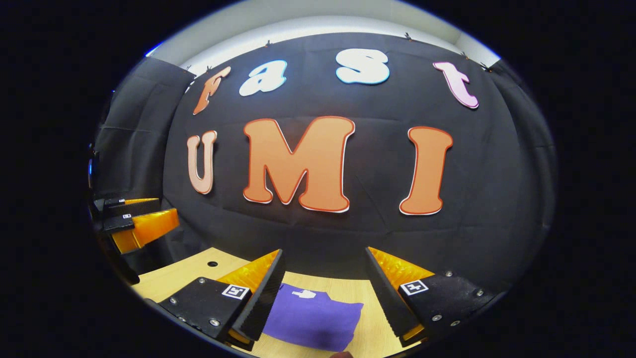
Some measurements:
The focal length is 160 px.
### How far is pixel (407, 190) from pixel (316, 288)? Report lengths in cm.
50.8 cm

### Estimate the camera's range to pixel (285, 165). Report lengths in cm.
44.9 cm

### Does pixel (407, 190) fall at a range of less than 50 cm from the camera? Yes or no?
yes

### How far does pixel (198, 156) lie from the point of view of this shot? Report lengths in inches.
21.6 in

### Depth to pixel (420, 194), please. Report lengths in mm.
394 mm

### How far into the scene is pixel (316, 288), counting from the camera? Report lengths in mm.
484 mm

